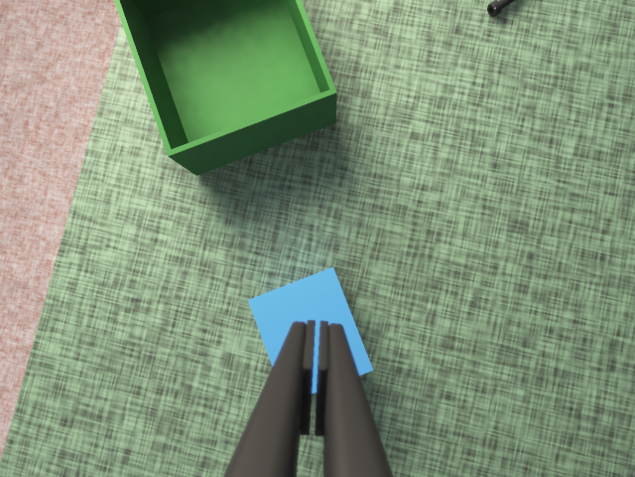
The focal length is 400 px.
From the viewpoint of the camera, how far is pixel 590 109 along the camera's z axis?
0.232 meters

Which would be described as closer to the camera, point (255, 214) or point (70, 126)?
point (255, 214)

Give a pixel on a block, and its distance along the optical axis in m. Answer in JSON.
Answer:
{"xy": [304, 306], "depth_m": 0.187}

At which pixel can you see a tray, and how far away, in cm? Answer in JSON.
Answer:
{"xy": [228, 76], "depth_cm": 23.9}

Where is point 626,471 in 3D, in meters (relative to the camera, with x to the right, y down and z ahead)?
(0.167, 0.125, 0.218)

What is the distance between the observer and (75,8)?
4.041ft

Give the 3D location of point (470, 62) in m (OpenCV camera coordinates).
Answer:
(0.090, -0.103, 0.237)

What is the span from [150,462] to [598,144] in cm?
31.2

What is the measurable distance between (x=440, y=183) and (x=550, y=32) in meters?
0.111

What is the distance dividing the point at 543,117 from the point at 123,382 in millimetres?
285

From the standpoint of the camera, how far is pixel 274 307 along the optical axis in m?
0.188

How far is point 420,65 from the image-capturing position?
23.8cm

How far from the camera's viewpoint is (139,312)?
9.21 inches

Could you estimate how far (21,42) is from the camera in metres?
1.231

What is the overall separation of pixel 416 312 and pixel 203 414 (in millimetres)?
133

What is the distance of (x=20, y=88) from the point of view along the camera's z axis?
122.0 centimetres

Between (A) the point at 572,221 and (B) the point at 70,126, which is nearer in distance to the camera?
(A) the point at 572,221

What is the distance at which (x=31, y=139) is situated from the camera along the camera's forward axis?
1207 millimetres
